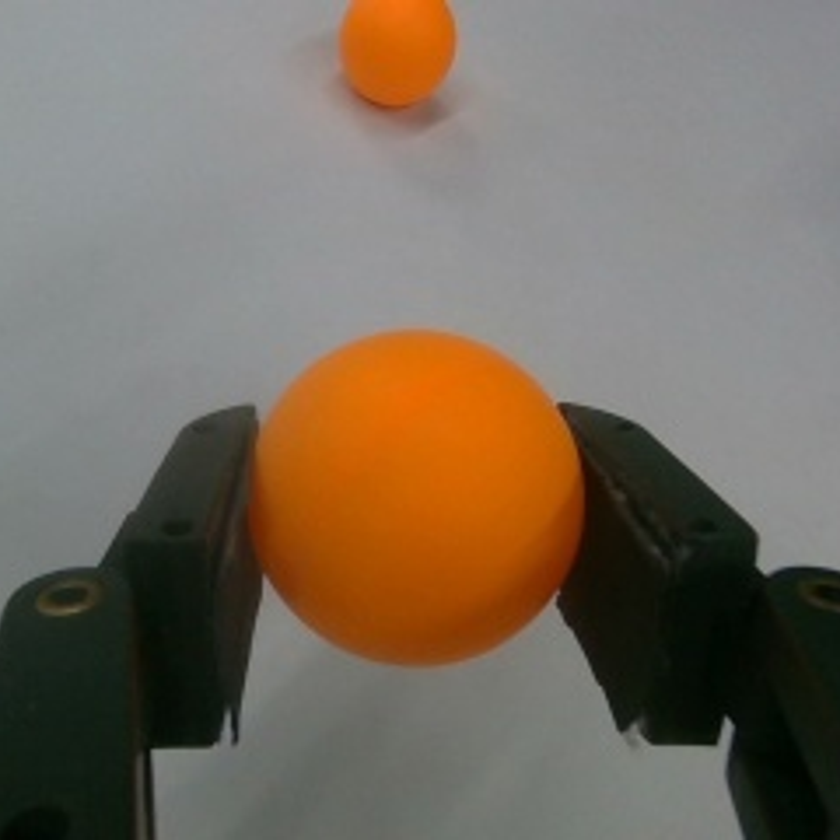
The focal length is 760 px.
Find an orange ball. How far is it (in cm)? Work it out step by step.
Pixel: (397, 43)
Endpoints: (341, 54), (453, 54)
Size in pixels = 453 − 341 = 112 px
Physical size ≈ 3.7 cm
Depth = focal length × physical size / size in pixels = 760 × 3.7 / 112 = 25.1 cm
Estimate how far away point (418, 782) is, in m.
0.15
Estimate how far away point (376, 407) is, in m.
0.07
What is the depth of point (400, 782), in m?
0.15
